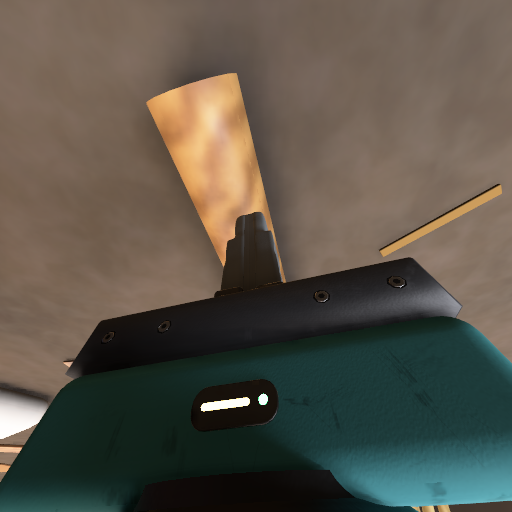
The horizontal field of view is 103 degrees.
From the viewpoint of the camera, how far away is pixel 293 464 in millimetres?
34

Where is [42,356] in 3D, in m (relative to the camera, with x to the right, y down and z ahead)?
(-0.464, 0.219, 0.441)

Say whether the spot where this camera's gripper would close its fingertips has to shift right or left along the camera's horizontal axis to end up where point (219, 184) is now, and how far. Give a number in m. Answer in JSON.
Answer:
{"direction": "left", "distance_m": 0.026}

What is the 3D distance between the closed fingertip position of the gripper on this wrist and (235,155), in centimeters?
5.4

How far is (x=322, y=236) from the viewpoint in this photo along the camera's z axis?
27.3 centimetres

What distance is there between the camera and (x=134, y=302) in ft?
1.124

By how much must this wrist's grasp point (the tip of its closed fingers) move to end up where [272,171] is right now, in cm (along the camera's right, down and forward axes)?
(2.1, -6.9, 6.9)

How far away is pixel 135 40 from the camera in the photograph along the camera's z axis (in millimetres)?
157

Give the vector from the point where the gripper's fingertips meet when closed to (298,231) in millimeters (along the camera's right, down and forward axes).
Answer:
(59, -9, 116)

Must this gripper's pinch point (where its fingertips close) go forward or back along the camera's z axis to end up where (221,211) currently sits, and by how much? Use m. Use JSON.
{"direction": "forward", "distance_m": 0.021}

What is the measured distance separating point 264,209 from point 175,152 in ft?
0.283

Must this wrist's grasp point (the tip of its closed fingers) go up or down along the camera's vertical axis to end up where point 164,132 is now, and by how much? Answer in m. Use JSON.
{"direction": "up", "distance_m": 0.066}

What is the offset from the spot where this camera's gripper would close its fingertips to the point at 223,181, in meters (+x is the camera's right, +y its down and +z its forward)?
(-0.023, -0.035, 0.006)

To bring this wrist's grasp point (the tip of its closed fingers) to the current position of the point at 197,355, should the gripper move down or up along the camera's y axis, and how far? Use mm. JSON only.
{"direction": "down", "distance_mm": 51}

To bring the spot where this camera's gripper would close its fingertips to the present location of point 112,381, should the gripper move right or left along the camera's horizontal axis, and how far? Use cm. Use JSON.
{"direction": "left", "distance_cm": 3.6}

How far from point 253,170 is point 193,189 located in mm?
52

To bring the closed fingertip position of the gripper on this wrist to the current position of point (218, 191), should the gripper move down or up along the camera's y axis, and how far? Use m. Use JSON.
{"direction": "up", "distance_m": 0.029}

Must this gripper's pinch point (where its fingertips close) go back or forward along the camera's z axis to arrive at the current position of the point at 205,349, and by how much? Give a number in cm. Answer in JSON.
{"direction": "back", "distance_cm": 9.5}

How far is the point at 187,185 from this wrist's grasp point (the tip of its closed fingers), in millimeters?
68

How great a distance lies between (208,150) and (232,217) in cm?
5.4
